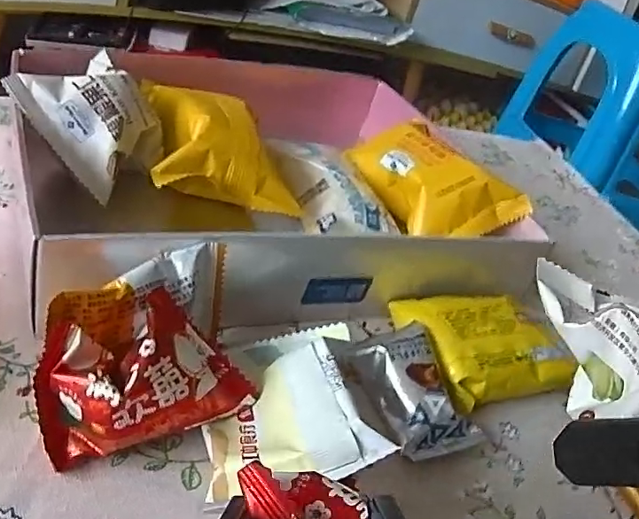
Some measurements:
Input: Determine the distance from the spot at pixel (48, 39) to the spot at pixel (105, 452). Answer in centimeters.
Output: About 101.1 centimeters
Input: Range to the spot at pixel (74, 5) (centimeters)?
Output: About 98.3 centimeters
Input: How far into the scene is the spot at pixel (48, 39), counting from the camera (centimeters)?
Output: About 101.6 centimeters
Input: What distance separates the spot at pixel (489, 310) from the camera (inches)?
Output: About 11.6 inches
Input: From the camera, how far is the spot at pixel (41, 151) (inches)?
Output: About 12.2 inches
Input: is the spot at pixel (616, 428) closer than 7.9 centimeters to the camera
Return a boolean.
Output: False
